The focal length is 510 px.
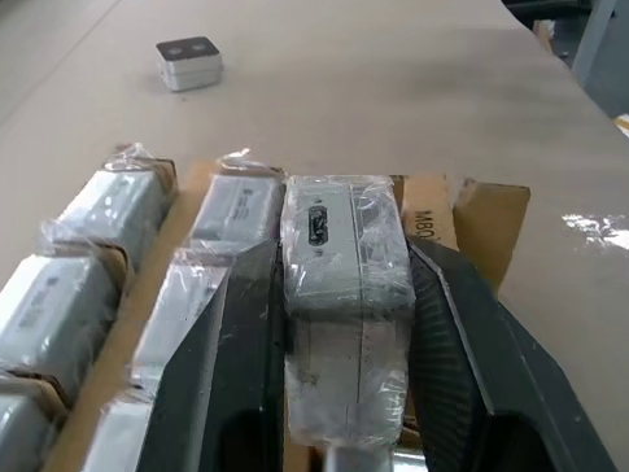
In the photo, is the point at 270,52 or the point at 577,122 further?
the point at 270,52

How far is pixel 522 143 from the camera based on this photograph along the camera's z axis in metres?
0.291

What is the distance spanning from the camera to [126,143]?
0.282m

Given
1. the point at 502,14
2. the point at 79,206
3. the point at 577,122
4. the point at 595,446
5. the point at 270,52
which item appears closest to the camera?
the point at 595,446

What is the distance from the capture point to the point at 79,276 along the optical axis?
13.8 centimetres

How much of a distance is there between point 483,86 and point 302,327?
1.021ft

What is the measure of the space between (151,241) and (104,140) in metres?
0.139

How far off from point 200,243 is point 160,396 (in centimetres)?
9.4

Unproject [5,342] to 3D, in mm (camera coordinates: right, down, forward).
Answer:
(-74, 26, 119)

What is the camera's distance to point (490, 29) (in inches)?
16.86

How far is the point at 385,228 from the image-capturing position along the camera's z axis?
8.7 centimetres

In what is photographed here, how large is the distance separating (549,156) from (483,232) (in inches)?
4.85

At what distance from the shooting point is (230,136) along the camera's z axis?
28.9 centimetres

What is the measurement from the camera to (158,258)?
0.166 m

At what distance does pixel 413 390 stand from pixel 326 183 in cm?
3.9

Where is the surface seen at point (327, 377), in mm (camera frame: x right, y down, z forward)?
(2, 24, 87)

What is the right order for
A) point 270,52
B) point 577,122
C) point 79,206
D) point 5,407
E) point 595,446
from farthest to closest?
point 270,52
point 577,122
point 79,206
point 5,407
point 595,446

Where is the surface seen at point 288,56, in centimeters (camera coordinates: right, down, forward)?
(-2.0, -13.5, 37.8)

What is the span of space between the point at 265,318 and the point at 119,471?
0.180 ft

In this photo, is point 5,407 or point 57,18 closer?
point 5,407

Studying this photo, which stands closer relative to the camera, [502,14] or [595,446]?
[595,446]

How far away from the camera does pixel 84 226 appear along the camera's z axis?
15.6 cm

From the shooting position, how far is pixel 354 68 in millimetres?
363
